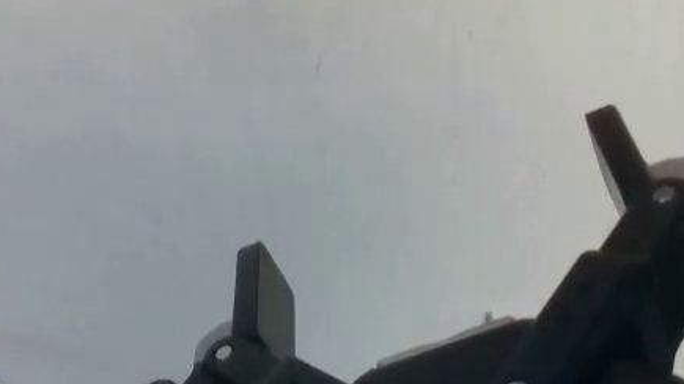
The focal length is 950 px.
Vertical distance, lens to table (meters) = 0.462
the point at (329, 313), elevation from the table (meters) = 0.000
